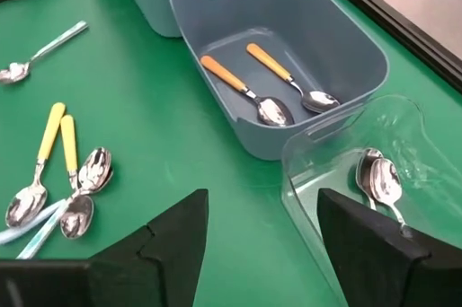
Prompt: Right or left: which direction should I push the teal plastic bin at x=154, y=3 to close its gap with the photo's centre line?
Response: right

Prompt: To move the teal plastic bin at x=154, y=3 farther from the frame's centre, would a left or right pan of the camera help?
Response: right

